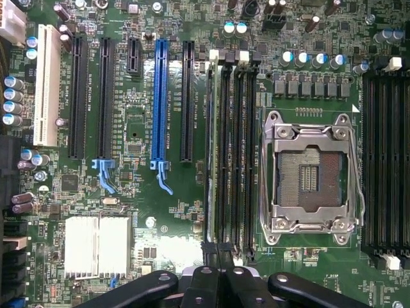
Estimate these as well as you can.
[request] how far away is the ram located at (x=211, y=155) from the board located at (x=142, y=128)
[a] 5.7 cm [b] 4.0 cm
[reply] [a] 5.7 cm
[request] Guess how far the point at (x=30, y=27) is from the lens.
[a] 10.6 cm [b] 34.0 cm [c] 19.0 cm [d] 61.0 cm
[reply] [c] 19.0 cm
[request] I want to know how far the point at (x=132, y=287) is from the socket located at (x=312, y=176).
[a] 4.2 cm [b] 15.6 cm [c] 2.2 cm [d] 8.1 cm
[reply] [b] 15.6 cm
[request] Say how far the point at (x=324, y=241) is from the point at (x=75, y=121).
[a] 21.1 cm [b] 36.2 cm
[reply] [a] 21.1 cm
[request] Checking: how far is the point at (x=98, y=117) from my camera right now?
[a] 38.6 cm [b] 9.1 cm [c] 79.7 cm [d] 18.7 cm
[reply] [d] 18.7 cm
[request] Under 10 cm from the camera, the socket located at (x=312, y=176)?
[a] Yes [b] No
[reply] [b] No
